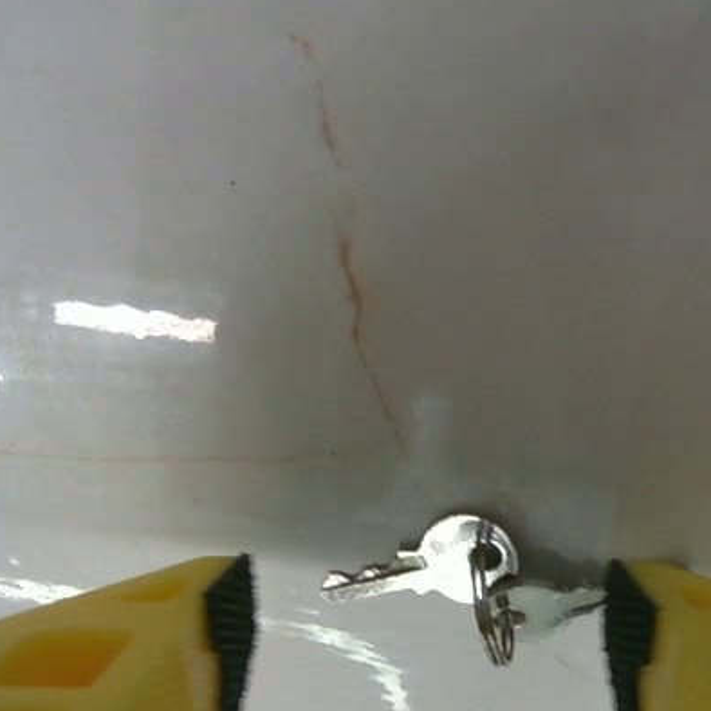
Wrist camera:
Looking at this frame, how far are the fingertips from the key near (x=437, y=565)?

0.9 cm

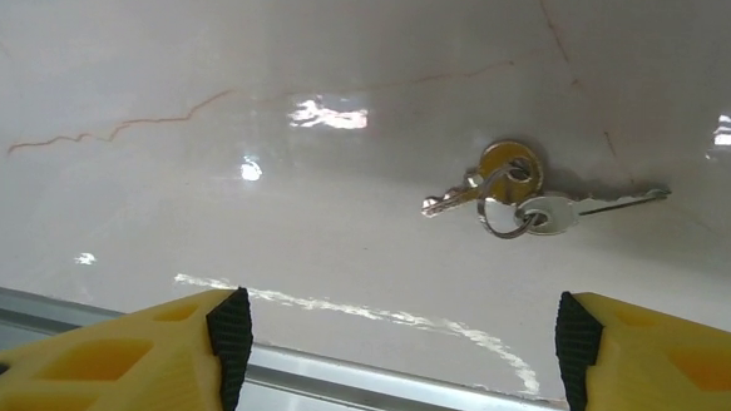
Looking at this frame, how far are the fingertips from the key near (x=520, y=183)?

3.7 cm

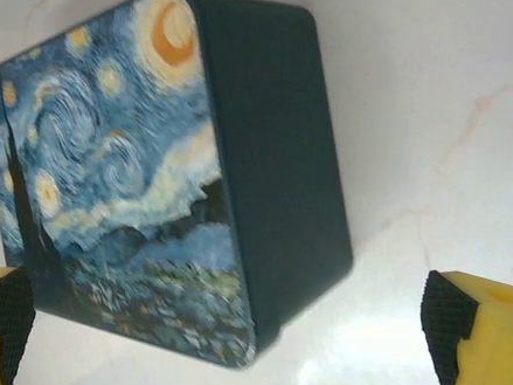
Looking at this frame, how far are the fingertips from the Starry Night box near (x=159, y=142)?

7.3 cm

